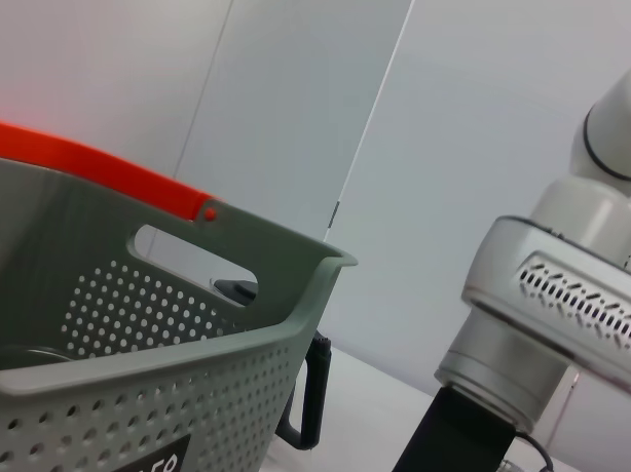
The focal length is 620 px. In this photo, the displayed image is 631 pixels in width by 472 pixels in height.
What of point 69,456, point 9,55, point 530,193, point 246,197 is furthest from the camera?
point 530,193

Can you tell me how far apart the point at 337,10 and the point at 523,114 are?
29.5cm

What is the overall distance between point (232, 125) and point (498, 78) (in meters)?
0.420

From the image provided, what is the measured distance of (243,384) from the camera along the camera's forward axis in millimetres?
289

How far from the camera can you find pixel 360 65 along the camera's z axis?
87.4 cm

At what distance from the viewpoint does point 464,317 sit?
898 millimetres

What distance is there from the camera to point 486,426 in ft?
1.208

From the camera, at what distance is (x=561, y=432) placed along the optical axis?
846 mm

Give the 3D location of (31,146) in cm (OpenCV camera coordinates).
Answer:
(-19.8, -6.3, 43.7)

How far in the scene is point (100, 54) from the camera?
477 millimetres

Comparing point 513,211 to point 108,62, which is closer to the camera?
point 108,62

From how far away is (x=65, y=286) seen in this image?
468 mm

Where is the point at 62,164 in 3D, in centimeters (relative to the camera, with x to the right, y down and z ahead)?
(-18.5, -5.2, 45.9)

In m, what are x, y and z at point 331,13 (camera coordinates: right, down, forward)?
(0.019, -0.267, 0.759)

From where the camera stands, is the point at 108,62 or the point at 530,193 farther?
the point at 530,193

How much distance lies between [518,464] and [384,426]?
178 mm

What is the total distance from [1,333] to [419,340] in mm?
610

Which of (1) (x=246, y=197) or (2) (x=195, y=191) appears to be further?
(1) (x=246, y=197)

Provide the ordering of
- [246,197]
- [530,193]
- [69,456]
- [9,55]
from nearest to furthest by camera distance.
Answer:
1. [69,456]
2. [9,55]
3. [246,197]
4. [530,193]

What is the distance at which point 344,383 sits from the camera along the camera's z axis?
0.808 metres

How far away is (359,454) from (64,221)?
34.6cm

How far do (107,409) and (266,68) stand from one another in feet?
1.757

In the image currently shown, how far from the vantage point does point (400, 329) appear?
0.934 metres
